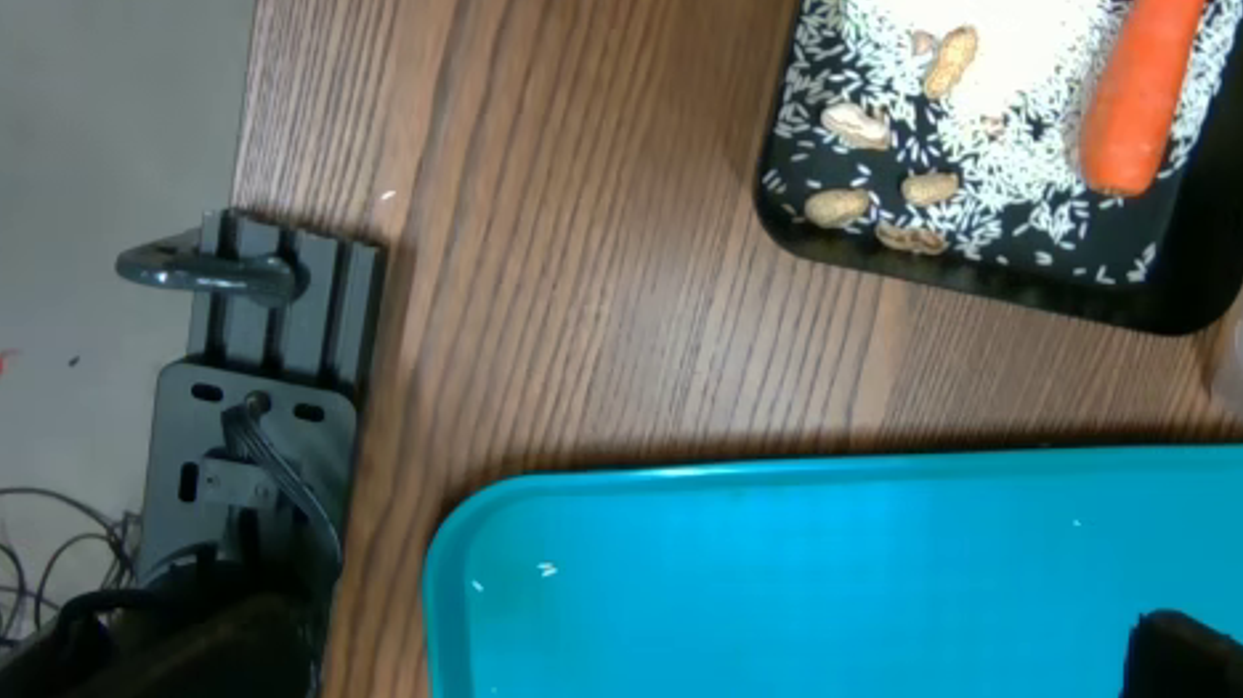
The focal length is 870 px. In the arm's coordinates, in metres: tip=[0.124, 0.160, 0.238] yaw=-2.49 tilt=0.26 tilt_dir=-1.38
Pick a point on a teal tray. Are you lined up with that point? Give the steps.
Teal tray: at (795, 638)
Where the gripper would land: (640, 283)
Offset right in the picture ≈ 0.066 m
Offset up in the picture ≈ -0.157 m
Picture right, in the arm's axes = (cos(yaw), sin(yaw)) = (cos(-2.49), sin(-2.49)) = (-0.795, -0.606)
Picture up, in the arm's axes = (-sin(yaw), cos(yaw)) = (0.606, -0.795)
Move = offset right × picture right + offset up × picture up = 0.066 × (-0.795, -0.606) + (-0.157) × (0.606, -0.795) = (-0.148, 0.085) m
Goal = tip + move = (0.124, 0.160) + (-0.148, 0.085) = (-0.024, 0.245) m
Distance to move = √((-0.148)² + 0.085²) = 0.171 m
Lined up (within 0.02 m)? 0.171 ≥ 0.02, so no
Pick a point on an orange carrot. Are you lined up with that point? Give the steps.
Orange carrot: at (1130, 112)
Where the gripper would land: (640, 283)
Offset right in the picture ≈ 0.176 m
Offset up in the picture ≈ 0.067 m
Picture right, in the arm's axes = (cos(yaw), sin(yaw)) = (cos(-2.49), sin(-2.49)) = (-0.795, -0.606)
Picture up, in the arm's axes = (-sin(yaw), cos(yaw)) = (0.606, -0.795)
Move = offset right × picture right + offset up × picture up = 0.176 × (-0.795, -0.606) + 0.067 × (0.606, -0.795) = (-0.099, -0.160) m
Goal = tip + move = (0.124, 0.160) + (-0.099, -0.160) = (0.025, 0.000) m
Distance to move = √((-0.099)² + (-0.160)²) = 0.188 m
Lined up (within 0.02 m)? 0.188 ≥ 0.02, so no
